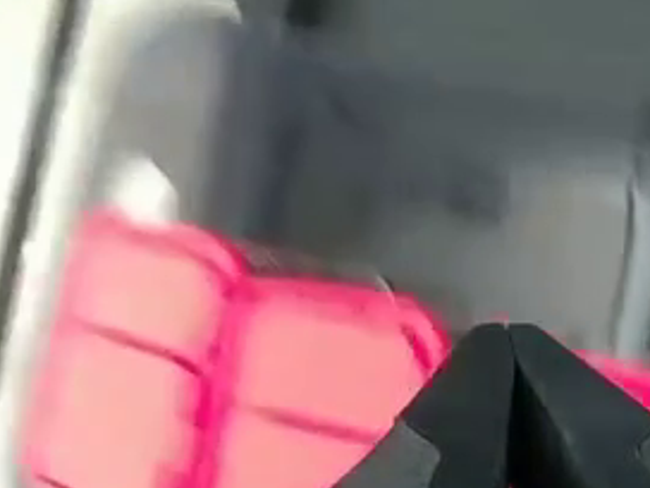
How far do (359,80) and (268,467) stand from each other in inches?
5.77

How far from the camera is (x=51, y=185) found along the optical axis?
155.7cm

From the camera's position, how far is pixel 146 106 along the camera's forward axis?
0.209m

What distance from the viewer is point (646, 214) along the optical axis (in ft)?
0.681

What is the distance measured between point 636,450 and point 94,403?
141 millimetres

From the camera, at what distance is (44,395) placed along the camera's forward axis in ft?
0.622

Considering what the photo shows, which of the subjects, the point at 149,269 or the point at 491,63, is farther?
the point at 491,63

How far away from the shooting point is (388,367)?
14.5 centimetres

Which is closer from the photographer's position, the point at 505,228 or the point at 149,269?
the point at 149,269

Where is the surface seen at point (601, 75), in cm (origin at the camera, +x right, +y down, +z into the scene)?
(8.2, -5.0, 22.0)

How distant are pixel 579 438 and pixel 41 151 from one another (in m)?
1.626

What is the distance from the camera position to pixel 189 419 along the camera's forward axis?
16.7cm

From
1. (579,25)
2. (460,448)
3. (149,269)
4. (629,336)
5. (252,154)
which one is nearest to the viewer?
(460,448)

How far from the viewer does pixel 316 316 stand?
15.5cm

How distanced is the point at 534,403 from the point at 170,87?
158 mm

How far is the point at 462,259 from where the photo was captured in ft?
0.767

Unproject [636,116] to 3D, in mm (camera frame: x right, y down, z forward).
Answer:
(90, -37, 213)

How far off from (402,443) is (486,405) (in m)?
0.011

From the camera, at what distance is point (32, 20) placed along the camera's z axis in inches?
65.11

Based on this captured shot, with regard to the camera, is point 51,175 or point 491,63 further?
point 51,175

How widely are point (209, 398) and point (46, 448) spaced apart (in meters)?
0.046

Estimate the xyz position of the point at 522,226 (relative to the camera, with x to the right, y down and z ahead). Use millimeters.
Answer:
(59, -5, 226)

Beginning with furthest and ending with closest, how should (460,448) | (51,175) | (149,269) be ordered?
(51,175)
(149,269)
(460,448)
